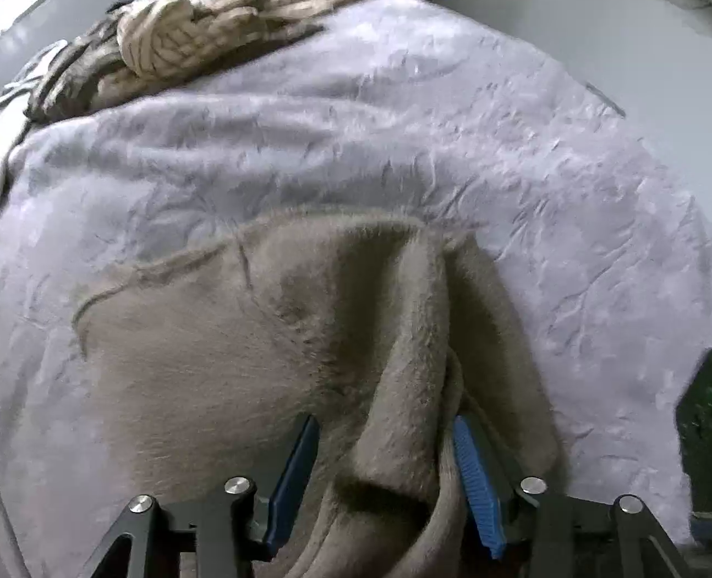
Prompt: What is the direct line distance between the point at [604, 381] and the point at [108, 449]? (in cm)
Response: 29.5

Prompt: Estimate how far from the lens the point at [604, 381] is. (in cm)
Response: 17.0

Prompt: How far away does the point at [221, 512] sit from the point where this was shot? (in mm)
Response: 61

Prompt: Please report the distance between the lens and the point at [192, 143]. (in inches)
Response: 9.4

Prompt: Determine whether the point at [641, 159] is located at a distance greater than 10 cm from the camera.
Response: yes

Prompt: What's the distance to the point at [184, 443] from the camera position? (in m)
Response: 0.128

